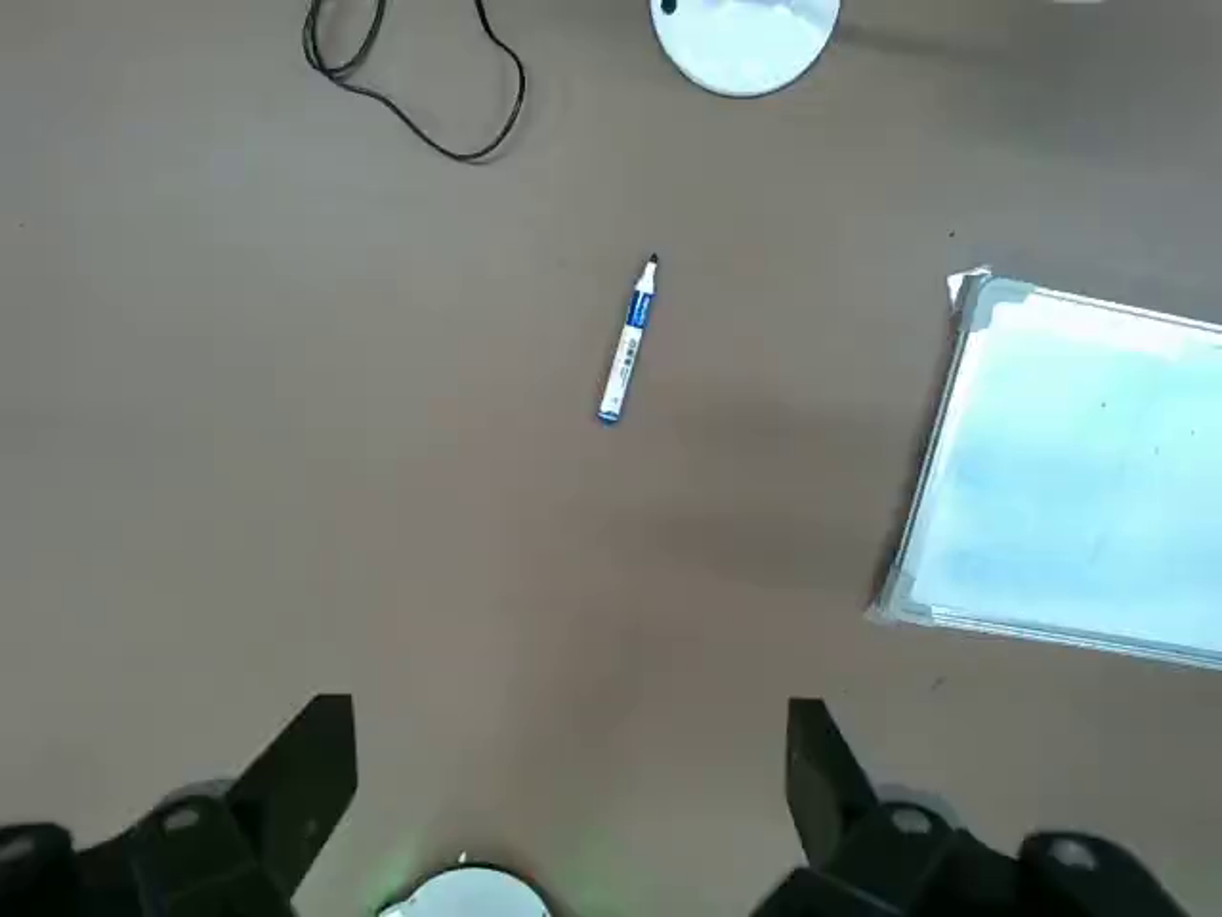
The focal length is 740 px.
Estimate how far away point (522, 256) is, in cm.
57.8
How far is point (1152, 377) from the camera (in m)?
0.607
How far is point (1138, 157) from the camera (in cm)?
57.7
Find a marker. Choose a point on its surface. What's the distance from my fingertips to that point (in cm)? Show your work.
Where the fingertips would meet: at (575, 709), depth ~ 15.6 cm
Marker: at (642, 295), depth ~ 57.8 cm
Ahead = object depth - fingertip depth = 57.8 - 15.6 = 42.2 cm
Right of the fingertips ~ 3.0 cm
Down from the fingertips ~ -18.6 cm
Straight-line distance = sqrt(ahead**2 + right**2 + down**2) = sqrt(42.2**2 + 3.0**2 + (-18.6)**2) = 46.2 cm
